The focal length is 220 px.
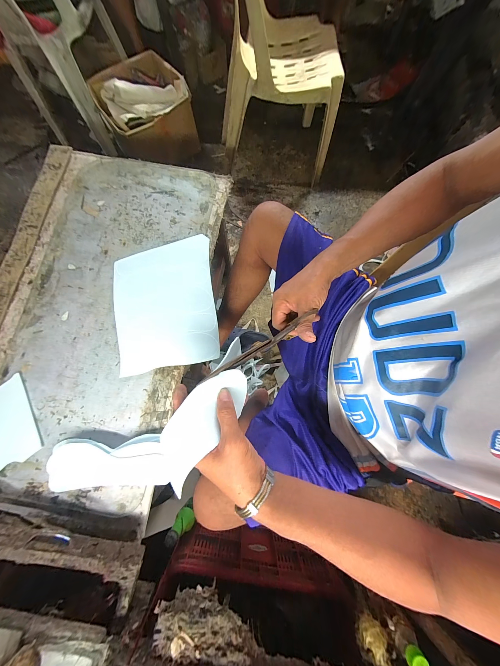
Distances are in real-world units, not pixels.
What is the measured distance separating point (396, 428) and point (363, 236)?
29.5 cm

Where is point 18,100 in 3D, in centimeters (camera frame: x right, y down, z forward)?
(-127.1, -128.0, 121.3)

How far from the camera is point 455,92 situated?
1.08m

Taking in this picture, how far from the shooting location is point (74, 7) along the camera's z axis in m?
0.78

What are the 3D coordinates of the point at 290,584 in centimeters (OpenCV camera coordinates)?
(11.0, 67.9, 59.5)

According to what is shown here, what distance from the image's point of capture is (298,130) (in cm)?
122.1

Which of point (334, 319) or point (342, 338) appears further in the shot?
point (334, 319)

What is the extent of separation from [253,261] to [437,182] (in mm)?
380

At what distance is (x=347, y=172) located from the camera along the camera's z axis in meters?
1.21

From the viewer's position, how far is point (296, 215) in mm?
515

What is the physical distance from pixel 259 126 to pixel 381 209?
48.35 inches

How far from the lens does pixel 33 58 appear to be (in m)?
1.02

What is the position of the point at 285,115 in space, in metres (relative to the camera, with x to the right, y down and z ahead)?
(0.179, -1.101, 1.115)

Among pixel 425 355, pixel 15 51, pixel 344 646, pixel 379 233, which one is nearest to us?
pixel 425 355

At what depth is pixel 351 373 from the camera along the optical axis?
0.35 metres

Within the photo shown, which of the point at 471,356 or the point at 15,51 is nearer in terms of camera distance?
the point at 471,356

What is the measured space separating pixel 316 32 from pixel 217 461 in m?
1.39

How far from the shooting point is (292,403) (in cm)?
49.2

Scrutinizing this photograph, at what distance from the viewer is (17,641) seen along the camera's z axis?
0.30 meters

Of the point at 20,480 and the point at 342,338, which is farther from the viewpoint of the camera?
the point at 20,480

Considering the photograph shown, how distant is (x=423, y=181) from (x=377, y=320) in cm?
21.7

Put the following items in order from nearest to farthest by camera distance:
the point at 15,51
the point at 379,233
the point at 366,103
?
1. the point at 379,233
2. the point at 15,51
3. the point at 366,103

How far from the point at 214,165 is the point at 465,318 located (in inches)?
54.66
